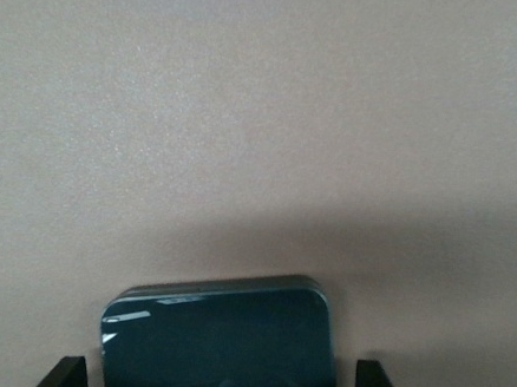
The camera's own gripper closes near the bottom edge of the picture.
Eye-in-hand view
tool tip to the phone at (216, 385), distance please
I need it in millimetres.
23 mm, roughly.
